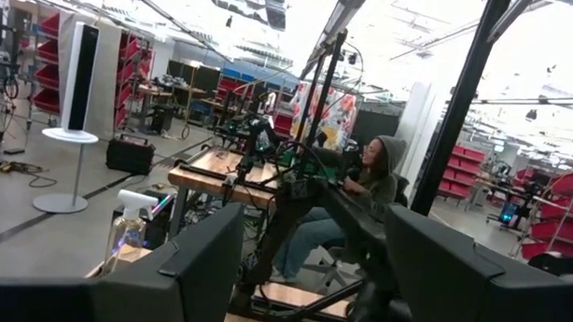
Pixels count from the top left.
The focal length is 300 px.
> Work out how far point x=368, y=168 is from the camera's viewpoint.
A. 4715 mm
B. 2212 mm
B
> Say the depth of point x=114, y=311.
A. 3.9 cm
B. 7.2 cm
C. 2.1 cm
A
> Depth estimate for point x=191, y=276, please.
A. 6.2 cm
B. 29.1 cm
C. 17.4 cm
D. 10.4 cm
A
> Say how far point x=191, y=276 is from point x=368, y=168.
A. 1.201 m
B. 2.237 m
B
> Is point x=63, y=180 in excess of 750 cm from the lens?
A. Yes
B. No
B
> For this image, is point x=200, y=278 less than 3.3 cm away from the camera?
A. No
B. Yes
A
